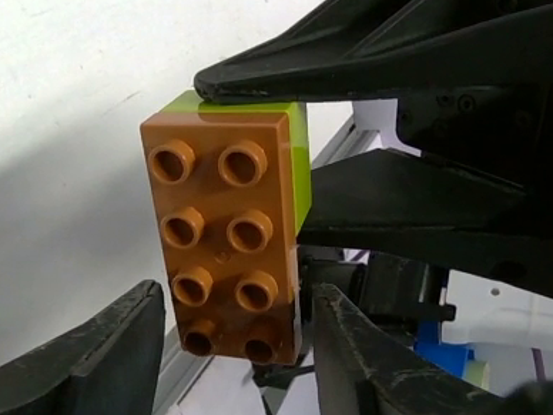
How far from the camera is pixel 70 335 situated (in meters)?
0.100

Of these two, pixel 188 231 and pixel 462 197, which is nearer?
pixel 188 231

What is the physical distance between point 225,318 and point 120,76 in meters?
0.250

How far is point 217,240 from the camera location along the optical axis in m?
0.129

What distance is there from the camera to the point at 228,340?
0.140m

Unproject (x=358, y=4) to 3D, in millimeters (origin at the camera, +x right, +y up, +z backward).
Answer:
(23, 57, -161)

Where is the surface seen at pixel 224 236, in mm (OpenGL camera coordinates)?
(-12, -7, -129)

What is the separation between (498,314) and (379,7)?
13.37 inches

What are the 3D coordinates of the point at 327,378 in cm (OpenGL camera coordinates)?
(1.0, -3.4, -11.1)

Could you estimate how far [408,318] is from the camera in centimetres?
45.8

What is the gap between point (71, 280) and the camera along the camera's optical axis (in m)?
0.313

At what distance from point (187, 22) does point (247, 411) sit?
1.052 ft

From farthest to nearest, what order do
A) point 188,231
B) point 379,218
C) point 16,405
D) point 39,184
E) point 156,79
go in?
1. point 156,79
2. point 39,184
3. point 379,218
4. point 188,231
5. point 16,405

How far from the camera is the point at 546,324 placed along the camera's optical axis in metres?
0.428

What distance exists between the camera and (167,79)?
1.263 feet

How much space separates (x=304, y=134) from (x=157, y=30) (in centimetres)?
27.5

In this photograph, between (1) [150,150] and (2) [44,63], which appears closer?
(1) [150,150]

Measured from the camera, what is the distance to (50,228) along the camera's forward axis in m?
0.300

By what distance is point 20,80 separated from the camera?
0.284m

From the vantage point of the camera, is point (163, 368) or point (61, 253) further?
point (163, 368)

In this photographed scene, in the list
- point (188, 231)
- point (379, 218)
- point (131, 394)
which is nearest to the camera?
point (131, 394)

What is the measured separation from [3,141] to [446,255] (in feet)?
0.739
